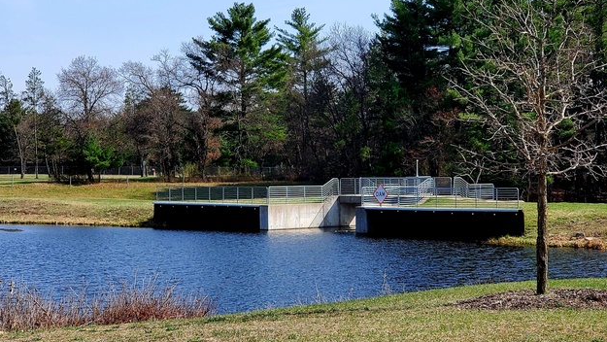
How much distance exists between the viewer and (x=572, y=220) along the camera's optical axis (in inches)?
1642

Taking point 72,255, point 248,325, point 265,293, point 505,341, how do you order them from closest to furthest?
point 505,341
point 248,325
point 265,293
point 72,255

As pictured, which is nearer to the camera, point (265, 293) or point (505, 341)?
point (505, 341)

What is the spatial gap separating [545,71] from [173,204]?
42.1 metres

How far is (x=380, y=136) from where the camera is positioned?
2868 inches

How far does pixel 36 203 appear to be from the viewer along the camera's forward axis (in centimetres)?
6020

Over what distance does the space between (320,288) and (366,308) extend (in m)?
8.56

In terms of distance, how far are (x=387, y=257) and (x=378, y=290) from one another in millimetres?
9837

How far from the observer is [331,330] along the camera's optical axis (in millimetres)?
13857

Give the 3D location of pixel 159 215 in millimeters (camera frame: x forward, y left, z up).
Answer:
(55299, 9970, -3062)

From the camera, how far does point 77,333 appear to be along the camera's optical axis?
14.9 m

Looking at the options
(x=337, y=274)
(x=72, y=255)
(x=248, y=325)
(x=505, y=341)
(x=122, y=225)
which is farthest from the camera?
(x=122, y=225)

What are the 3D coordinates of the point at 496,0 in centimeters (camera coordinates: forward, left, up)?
(5163, -1244, 1098)

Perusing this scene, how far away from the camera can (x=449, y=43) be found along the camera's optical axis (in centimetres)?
5931

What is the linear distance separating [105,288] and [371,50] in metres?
52.7

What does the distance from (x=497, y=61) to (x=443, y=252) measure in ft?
71.4

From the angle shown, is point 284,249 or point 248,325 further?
point 284,249

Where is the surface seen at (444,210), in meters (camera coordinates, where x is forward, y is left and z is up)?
(45.45, -7.94, -2.21)

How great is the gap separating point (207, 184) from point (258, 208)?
2545 cm

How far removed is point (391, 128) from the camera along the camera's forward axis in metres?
65.0

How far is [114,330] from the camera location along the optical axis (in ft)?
50.4

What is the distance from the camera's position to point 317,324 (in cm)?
1470

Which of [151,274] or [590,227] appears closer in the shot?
[151,274]
